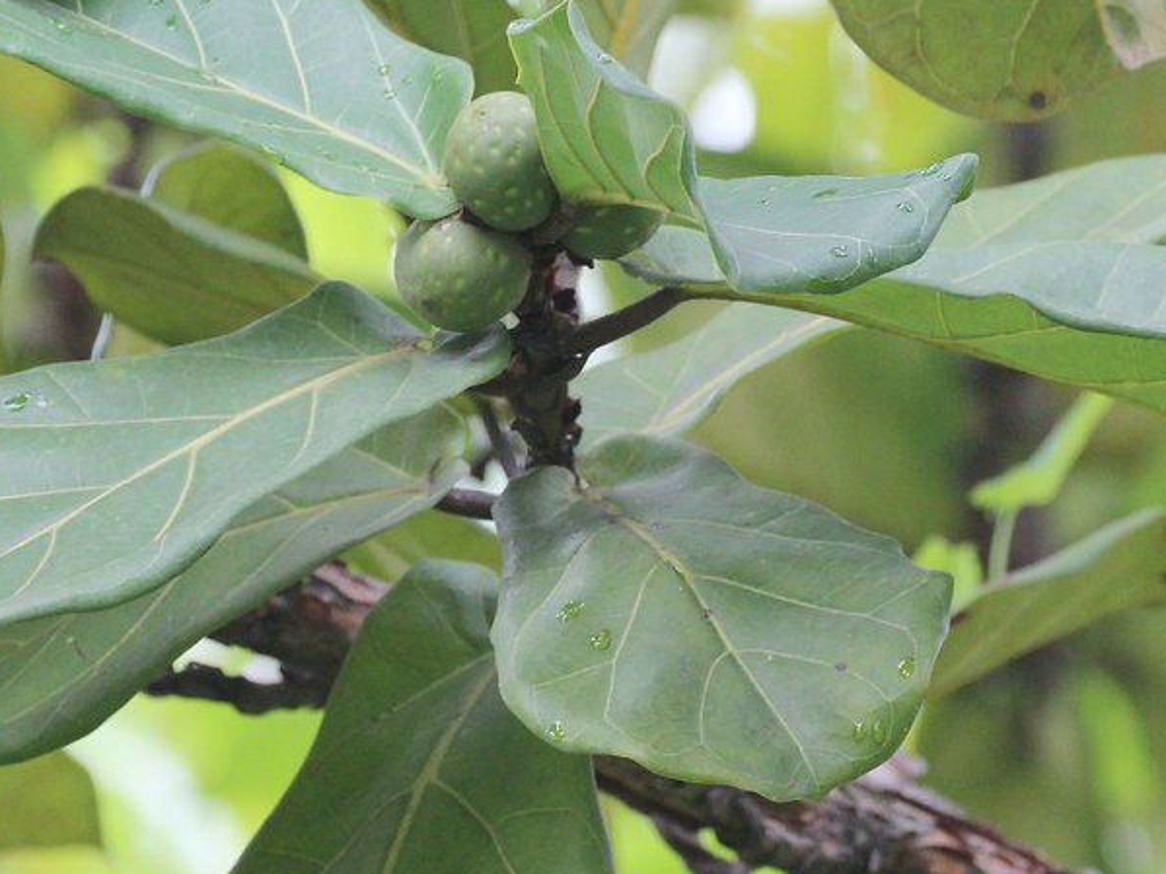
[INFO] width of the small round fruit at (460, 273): 2.9 cm
